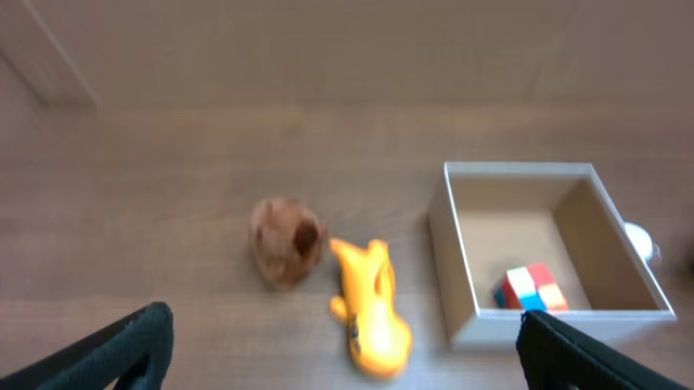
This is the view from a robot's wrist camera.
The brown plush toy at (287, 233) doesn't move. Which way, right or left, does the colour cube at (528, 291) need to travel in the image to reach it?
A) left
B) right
A
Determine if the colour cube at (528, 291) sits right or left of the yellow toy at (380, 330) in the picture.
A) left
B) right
B
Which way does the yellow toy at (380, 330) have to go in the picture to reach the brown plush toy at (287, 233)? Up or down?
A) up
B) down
A
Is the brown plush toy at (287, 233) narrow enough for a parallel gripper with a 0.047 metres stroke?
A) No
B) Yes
A
